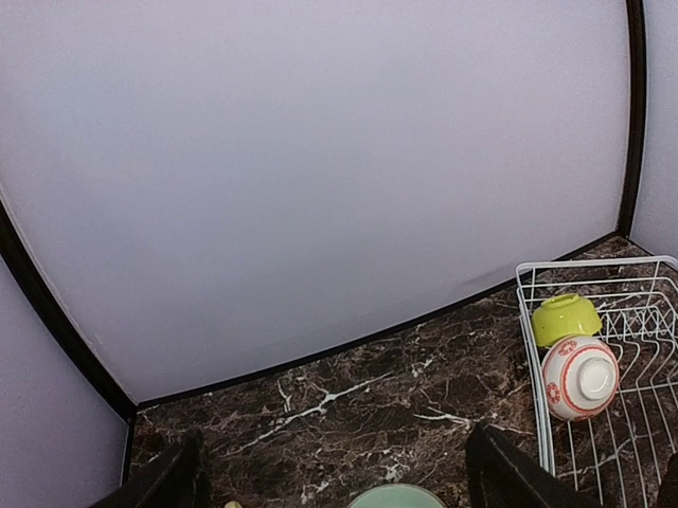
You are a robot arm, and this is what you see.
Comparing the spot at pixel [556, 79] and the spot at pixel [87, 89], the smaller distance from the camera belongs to the spot at pixel [87, 89].
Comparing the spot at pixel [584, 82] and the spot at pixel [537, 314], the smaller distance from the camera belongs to the spot at pixel [537, 314].
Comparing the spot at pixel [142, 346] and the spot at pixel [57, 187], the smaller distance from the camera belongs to the spot at pixel [57, 187].
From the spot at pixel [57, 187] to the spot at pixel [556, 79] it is 81 cm.
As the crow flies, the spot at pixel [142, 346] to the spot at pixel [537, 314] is 62 cm.
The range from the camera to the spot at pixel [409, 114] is 48 cm.
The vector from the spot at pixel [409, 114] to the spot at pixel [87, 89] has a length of 44 cm.
